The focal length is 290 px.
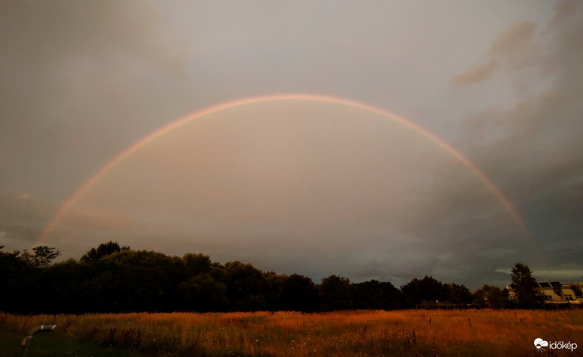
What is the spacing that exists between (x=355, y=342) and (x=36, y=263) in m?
49.6

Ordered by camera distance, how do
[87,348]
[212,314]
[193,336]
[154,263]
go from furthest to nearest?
[154,263] → [212,314] → [193,336] → [87,348]

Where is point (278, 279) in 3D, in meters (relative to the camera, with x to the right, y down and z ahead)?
(-2.40, 19.23, 55.59)

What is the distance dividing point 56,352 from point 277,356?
6.54m

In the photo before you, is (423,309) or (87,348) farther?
(423,309)

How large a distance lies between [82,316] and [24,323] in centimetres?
714

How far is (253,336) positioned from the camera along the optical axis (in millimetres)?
12648

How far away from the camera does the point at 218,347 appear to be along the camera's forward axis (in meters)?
10.0

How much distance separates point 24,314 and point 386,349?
37421mm

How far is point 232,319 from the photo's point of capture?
18734 mm

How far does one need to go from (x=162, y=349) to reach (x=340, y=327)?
9.13 m

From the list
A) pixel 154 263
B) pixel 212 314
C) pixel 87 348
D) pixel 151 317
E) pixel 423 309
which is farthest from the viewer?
pixel 154 263

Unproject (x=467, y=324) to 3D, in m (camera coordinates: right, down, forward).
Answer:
(8.66, 7.19, 14.37)

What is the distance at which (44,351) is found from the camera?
27.7 feet

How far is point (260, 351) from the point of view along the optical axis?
958cm

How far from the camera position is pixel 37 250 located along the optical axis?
139 ft

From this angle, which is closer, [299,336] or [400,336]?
[400,336]

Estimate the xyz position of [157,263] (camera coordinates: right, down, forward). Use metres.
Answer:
(-21.20, 13.45, 46.00)

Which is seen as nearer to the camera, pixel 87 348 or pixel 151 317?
pixel 87 348

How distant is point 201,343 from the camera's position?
10.6 meters

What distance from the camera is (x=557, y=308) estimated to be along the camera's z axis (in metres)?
23.4

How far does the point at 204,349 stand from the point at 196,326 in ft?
19.1

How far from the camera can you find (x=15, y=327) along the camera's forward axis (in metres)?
12.0
